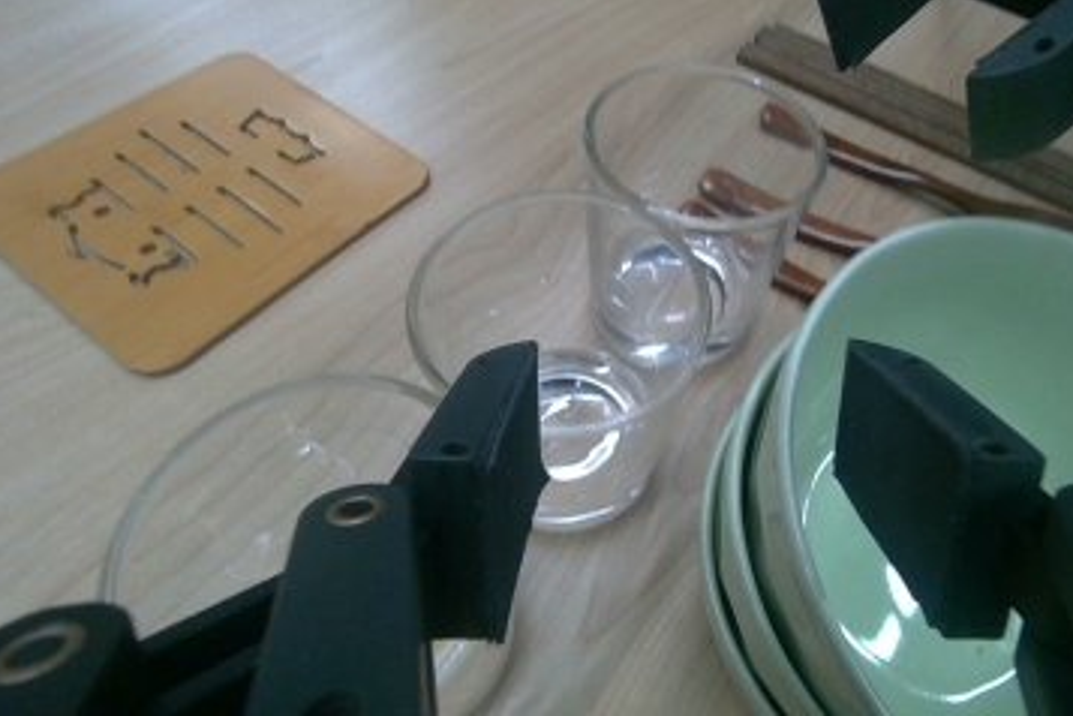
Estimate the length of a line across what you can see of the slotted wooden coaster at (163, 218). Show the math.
True span: about 14.2 cm
Edges: (48, 297), (319, 97)
Span in pixels = sqrt((319 - 48)^2 + (297 - 97)^2) = 337 px
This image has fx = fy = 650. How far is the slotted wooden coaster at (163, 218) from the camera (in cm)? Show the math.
Depth = focal length * true span / span in pixels = 650 * 14.2 / 337 = 27.4 cm
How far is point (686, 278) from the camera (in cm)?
17.2
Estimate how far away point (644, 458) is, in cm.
19.4
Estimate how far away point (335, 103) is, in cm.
31.6
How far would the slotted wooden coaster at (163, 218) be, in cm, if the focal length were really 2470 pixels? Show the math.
Depth = focal length * true span / span in pixels = 2470 * 14.2 / 337 = 104.1 cm
